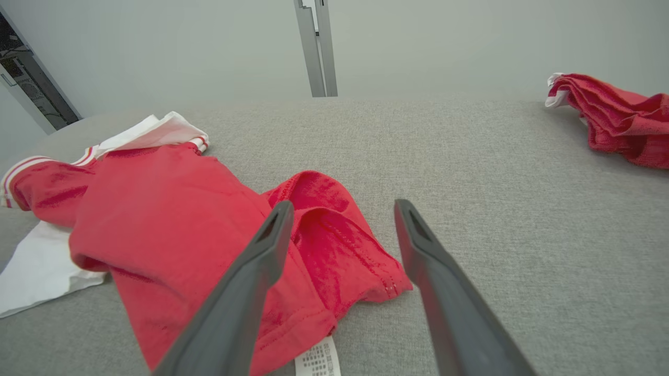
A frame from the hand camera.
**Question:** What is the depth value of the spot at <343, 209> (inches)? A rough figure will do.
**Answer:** ~8 inches.

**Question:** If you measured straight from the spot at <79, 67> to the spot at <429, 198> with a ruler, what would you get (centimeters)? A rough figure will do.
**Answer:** ~118 centimeters.

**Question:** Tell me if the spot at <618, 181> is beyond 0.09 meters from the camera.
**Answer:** Yes.

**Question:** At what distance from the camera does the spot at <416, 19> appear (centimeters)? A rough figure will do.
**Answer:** ~57 centimeters.

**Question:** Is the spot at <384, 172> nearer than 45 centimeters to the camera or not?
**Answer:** Yes.

